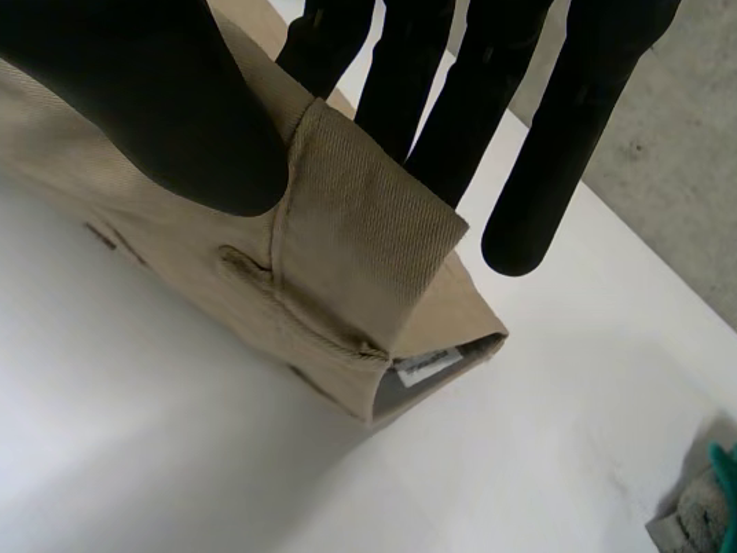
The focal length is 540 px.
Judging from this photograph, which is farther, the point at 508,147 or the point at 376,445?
the point at 508,147

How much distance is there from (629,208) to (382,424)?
0.530 metres

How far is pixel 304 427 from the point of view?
1.013ft

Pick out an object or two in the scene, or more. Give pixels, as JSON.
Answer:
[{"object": "white label", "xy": [426, 365]}]

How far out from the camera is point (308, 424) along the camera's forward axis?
1.020 ft

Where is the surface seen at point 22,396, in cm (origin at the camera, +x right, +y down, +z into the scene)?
(-16.2, 5.7, 24.8)

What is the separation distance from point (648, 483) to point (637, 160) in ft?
1.379

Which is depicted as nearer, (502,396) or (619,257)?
(502,396)

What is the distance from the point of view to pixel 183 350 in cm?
29.9

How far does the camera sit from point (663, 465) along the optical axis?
17.49 inches

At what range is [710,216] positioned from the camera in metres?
0.657

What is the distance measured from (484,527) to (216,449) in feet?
0.546

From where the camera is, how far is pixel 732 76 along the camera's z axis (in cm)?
59.7

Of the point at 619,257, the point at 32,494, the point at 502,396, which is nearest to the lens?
the point at 32,494

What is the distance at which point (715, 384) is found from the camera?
567 mm

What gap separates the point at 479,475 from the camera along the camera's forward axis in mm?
348

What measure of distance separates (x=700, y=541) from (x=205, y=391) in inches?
13.59

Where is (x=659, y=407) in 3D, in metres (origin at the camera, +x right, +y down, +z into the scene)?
(0.256, 0.115, 0.489)
